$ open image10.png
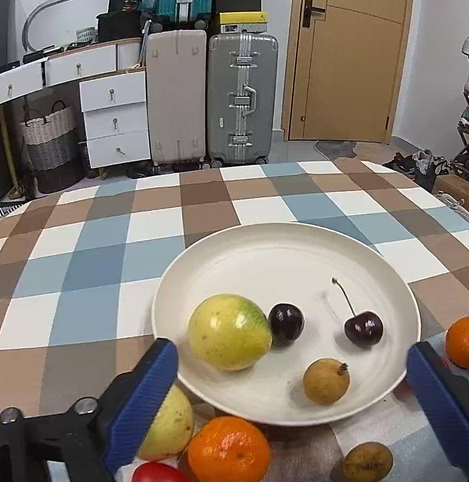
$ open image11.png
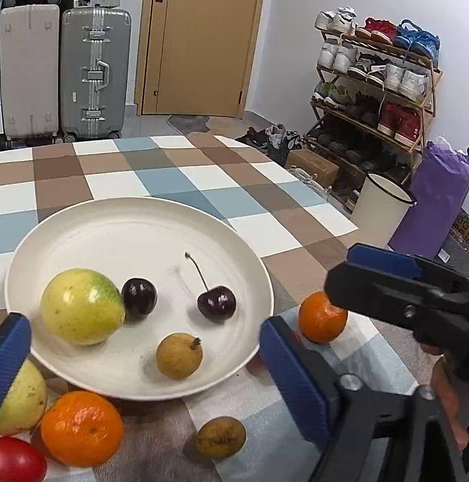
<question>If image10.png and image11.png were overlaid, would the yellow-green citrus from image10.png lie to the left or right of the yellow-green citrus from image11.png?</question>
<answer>Right.</answer>
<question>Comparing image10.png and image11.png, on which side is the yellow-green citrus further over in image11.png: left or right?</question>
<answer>Left.</answer>
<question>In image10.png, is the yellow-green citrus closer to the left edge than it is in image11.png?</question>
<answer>No.</answer>
